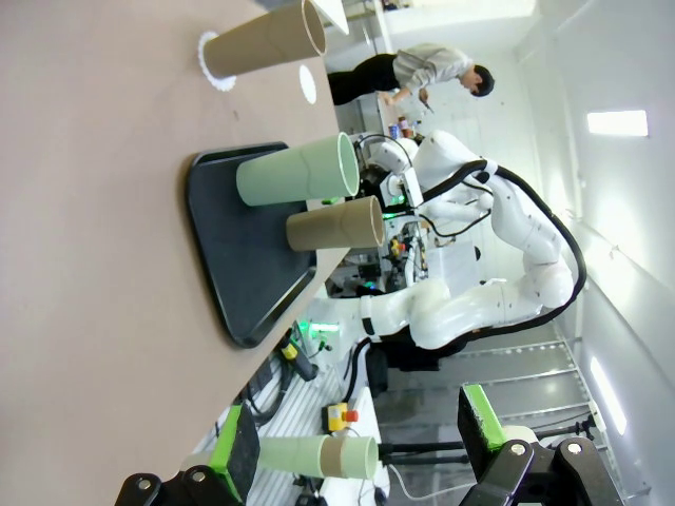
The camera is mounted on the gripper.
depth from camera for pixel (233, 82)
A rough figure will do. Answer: 0.5m
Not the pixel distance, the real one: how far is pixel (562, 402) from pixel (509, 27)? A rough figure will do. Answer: 3.9m
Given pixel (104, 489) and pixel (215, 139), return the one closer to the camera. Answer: pixel (104, 489)
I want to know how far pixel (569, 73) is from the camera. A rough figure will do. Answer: 3.0m
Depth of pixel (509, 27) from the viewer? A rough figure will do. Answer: 3.4m
